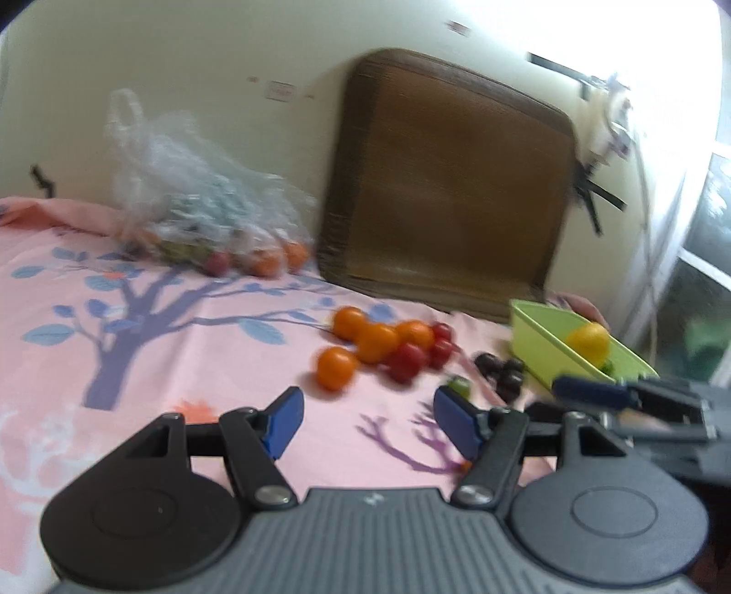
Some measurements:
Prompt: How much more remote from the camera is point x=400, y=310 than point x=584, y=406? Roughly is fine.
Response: Taking point x=584, y=406 as the reference, point x=400, y=310 is farther away by 0.21 metres.

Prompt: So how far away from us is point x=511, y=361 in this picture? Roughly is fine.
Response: From where the picture was taken, point x=511, y=361 is about 0.29 metres away.

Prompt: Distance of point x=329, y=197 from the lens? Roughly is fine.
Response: The range from the camera to point x=329, y=197 is 0.42 metres.

